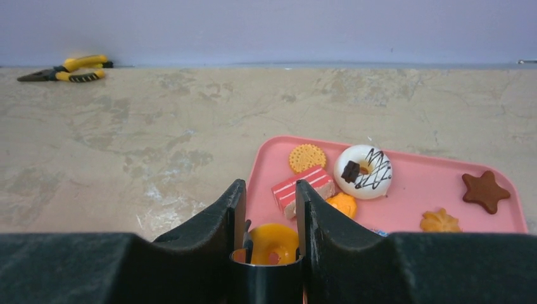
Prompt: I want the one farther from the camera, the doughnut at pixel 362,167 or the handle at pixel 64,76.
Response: the handle

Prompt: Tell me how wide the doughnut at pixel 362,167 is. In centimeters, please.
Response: 7 cm

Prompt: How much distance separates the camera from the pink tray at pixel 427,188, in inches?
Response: 13 in

